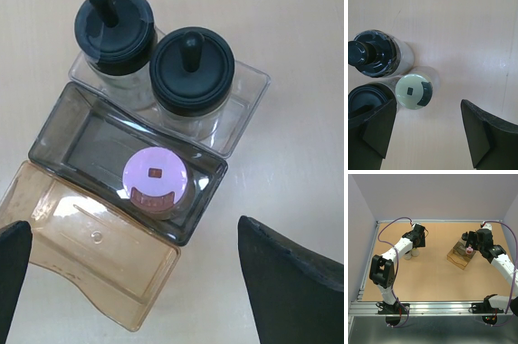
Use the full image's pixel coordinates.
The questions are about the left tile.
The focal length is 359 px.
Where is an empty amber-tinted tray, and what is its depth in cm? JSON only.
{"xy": [85, 246], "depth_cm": 36.7}
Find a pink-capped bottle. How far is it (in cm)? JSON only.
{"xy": [156, 178], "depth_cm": 25.3}
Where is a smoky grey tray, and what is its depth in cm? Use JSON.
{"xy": [82, 132], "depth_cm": 37.7}
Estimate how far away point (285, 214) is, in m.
0.345
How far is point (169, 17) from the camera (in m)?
0.378
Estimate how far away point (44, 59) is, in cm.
39.1
